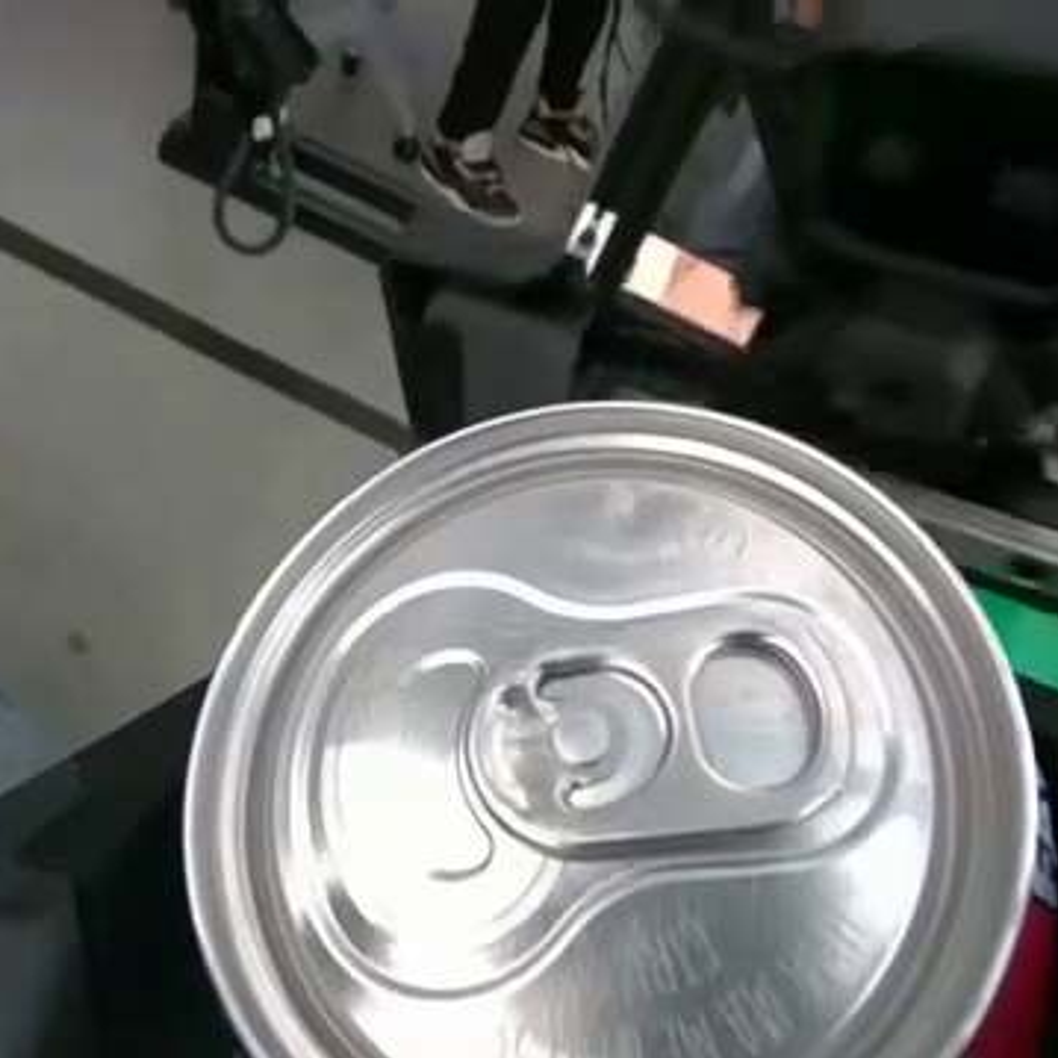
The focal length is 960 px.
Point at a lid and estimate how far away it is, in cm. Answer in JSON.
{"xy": [614, 782], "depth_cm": 7.0}
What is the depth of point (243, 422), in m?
1.61
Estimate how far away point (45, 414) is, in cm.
149.4
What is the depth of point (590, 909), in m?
0.07
